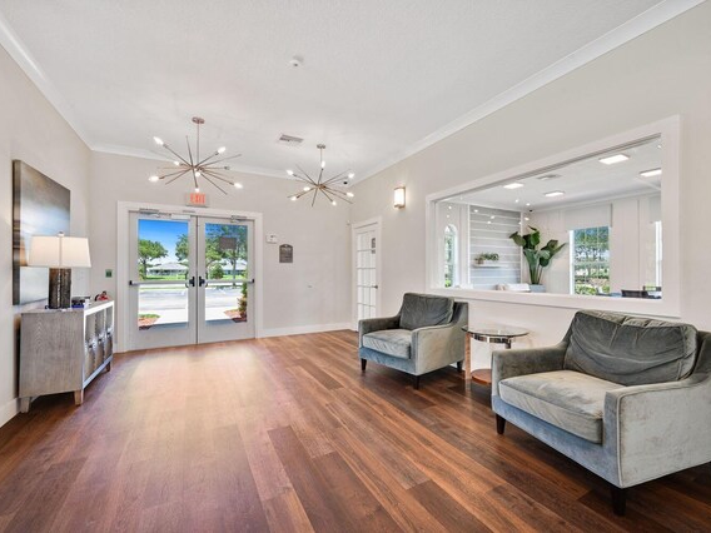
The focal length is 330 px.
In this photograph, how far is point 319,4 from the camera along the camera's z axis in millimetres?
2192

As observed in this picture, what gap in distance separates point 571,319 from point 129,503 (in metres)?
3.26

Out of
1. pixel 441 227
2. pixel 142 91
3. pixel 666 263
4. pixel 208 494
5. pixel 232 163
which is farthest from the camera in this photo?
pixel 232 163

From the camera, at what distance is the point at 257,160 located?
527cm

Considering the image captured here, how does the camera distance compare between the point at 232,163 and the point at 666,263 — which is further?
the point at 232,163

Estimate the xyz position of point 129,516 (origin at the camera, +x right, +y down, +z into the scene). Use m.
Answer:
(-1.09, 1.20, 1.61)

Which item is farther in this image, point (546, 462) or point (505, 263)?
point (505, 263)

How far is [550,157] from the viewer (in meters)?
2.86

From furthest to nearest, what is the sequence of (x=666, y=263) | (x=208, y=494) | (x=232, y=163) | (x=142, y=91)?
(x=232, y=163) → (x=142, y=91) → (x=666, y=263) → (x=208, y=494)

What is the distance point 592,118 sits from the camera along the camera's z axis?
101 inches

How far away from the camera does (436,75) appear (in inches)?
116

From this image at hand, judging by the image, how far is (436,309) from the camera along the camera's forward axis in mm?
3795

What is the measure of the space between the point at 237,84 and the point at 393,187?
264 centimetres

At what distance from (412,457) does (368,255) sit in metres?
4.12

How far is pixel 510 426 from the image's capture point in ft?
8.11

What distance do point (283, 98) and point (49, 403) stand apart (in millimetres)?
3603

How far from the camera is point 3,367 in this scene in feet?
8.52

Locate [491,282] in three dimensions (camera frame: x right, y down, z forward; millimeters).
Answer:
(2320, 266, 5478)

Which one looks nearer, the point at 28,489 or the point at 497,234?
the point at 28,489

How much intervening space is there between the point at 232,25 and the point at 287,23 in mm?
408

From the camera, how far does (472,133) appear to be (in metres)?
3.64

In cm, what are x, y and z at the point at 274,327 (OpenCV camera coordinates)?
(-141, 107, 580)

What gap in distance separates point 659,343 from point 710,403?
361 millimetres
